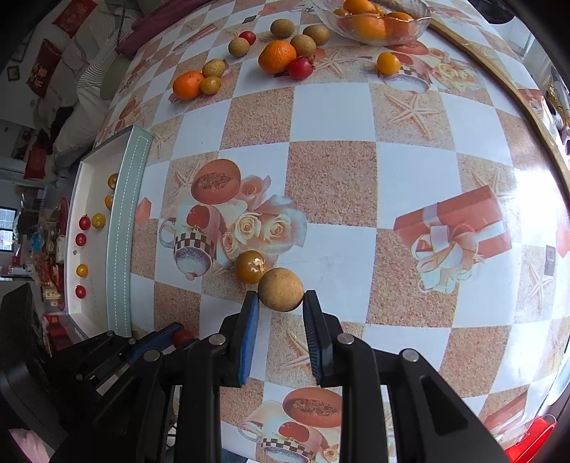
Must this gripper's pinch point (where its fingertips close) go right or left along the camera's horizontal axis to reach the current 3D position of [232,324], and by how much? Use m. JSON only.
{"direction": "left", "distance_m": 0.022}

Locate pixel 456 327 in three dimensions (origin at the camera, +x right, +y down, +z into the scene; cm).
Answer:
(12.2, 5.8, 10.7)

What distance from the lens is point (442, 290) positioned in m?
0.114

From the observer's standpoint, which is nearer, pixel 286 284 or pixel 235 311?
pixel 286 284

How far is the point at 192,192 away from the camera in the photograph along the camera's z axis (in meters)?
0.185

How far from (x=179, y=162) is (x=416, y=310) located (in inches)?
9.60

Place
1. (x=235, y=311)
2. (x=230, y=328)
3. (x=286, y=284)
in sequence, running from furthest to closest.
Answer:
(x=235, y=311) → (x=286, y=284) → (x=230, y=328)

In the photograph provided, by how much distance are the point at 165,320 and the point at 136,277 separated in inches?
2.56

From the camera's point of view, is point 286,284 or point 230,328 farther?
point 286,284

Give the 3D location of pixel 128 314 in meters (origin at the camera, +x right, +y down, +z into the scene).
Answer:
(-0.179, 0.084, 0.204)

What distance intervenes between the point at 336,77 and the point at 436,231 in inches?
5.98

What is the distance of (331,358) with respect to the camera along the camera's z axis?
0.072m

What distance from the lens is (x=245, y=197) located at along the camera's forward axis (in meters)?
0.167

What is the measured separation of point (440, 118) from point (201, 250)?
22.8cm

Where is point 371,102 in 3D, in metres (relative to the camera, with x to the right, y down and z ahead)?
(0.073, -0.113, 0.137)

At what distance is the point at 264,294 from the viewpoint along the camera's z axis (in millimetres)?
115

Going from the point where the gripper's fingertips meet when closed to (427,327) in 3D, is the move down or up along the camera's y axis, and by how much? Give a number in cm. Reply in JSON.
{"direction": "down", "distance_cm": 2.0}

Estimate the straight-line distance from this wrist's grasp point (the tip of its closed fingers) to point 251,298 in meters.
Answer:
0.026

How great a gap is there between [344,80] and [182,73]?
0.235 meters

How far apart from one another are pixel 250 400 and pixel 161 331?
9.6 cm

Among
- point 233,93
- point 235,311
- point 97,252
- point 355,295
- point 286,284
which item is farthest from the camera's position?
point 97,252

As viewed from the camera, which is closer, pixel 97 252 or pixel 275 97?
pixel 275 97

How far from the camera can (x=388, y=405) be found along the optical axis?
11.2 cm

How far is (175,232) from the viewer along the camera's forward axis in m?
0.189

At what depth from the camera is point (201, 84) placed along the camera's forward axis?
0.584 feet

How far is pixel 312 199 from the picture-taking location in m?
0.149

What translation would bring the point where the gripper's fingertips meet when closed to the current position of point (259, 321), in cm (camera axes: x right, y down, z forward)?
(-1.6, 2.2, 2.6)
